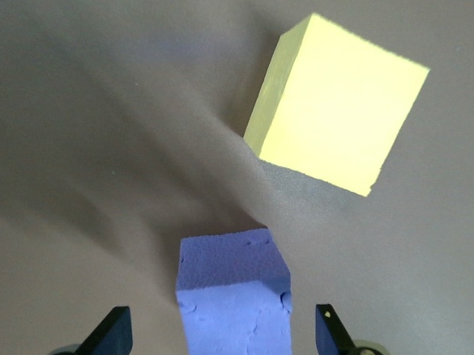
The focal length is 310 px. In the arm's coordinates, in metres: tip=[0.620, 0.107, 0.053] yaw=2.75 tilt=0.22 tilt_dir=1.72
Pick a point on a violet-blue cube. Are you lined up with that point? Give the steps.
Violet-blue cube: pixel (236, 303)
Where the gripper would land: (224, 309)
Error right in the image ≈ 0.006 m
Error up in the image ≈ 0.004 m
Image right, in the arm's axes = (cos(yaw), sin(yaw)) = (cos(2.75), sin(2.75)) = (-0.924, 0.382)
Image up, in the arm's axes = (-sin(yaw), cos(yaw)) = (-0.382, -0.924)
Move = error right · image right + error up · image up = 0.006 · (-0.924, 0.382) + 0.004 · (-0.382, -0.924) = (-0.007, -0.001) m
Goal = tip + move = (0.620, 0.107) + (-0.007, -0.001) = (0.613, 0.106) m
Distance to move = √((-0.007)² + (-0.001)²) = 0.007 m
Lined up (within 0.02 m)? 0.007 < 0.02, so yes
